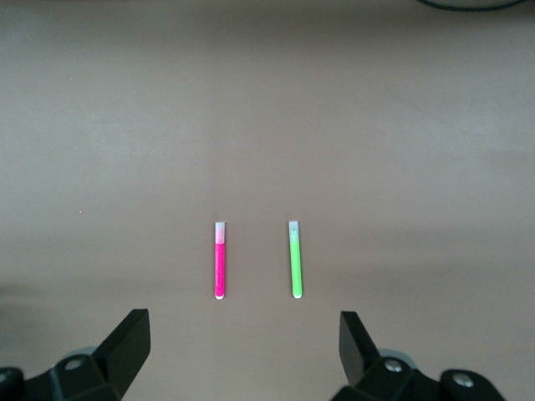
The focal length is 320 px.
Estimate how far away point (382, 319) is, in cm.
56.2
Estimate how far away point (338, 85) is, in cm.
53.2
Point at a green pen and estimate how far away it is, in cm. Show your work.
Position in the image: (292, 225)
Opposite edges: (293, 221), (297, 297)
Size in the image = sqrt((297 - 293)^2 + (297 - 221)^2) = 76 px
Real size ≈ 13.1 cm
Distance = focal length * real size / size in the image = 320 * 13.1 / 76 = 55.2 cm
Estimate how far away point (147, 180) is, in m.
0.547
